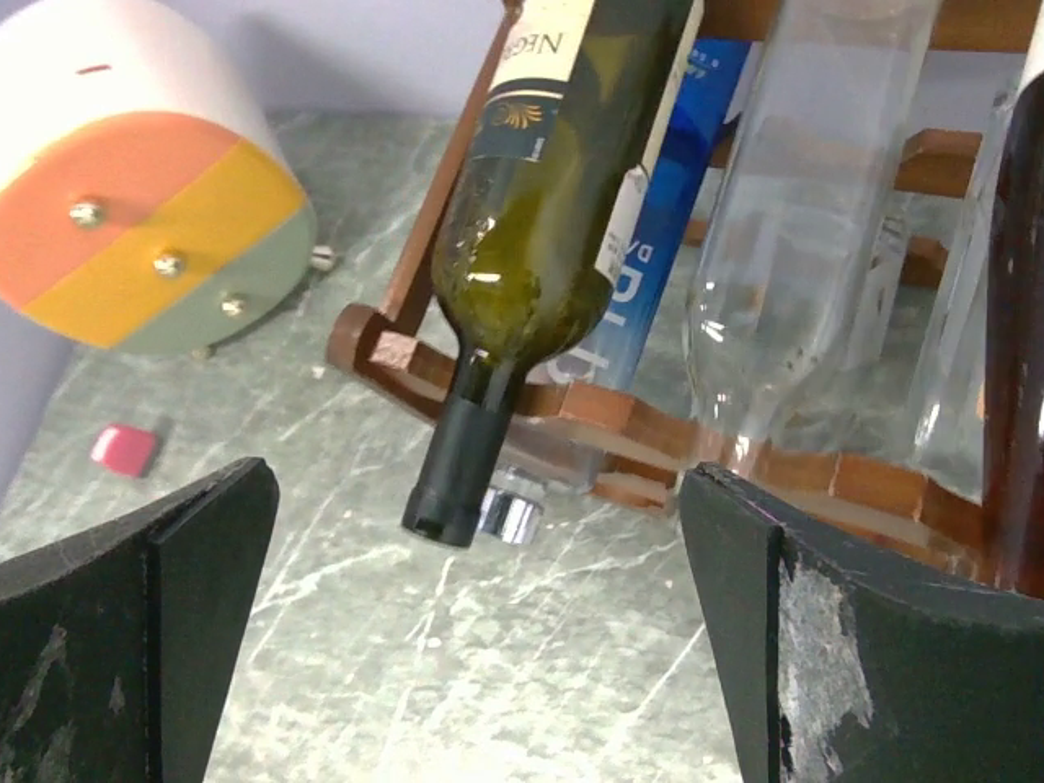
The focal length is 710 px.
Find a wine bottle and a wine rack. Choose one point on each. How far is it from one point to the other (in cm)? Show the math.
Wine bottle: at (550, 186), depth ~ 25.8 cm
Wine rack: at (881, 501), depth ~ 21.9 cm
Gap across the image ~ 14.8 cm
Depth gap = 25.8 - 21.9 = 3.9 cm
Straight-line distance = sqrt(gap across the image**2 + depth gap**2) = sqrt(14.8**2 + 3.9**2) = 15.3 cm
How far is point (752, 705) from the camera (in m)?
0.11
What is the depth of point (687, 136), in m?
0.37
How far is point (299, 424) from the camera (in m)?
0.63
